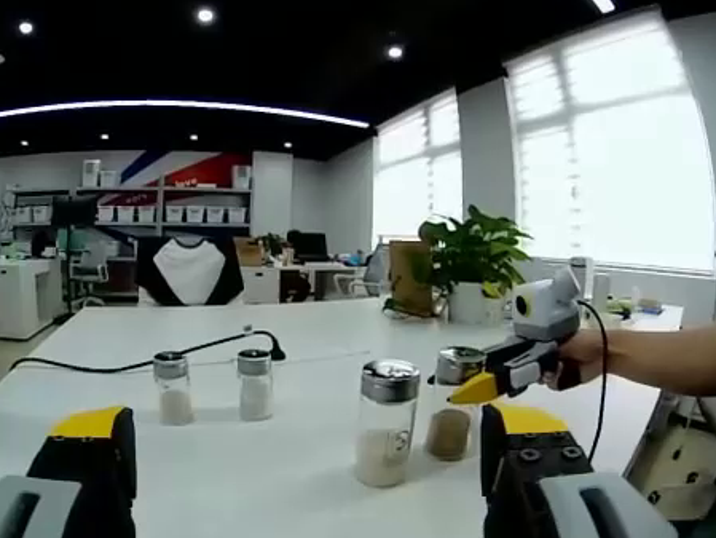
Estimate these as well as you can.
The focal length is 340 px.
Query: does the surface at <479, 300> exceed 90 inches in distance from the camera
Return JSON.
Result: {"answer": false}
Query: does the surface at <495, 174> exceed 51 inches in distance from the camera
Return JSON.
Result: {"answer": true}
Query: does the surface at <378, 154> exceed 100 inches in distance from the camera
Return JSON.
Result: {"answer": true}
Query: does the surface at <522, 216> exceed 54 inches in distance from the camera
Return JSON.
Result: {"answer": true}
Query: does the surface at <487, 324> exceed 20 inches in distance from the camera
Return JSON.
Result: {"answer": true}
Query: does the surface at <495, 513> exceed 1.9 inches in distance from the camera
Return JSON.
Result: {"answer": true}
